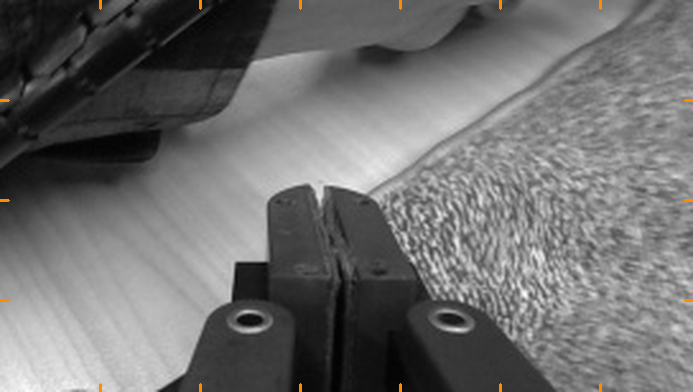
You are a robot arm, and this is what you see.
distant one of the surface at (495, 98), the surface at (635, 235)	the surface at (495, 98)
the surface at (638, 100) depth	19cm
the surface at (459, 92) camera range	18cm
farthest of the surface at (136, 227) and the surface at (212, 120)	the surface at (212, 120)
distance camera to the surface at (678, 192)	17cm
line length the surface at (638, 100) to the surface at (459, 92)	6cm
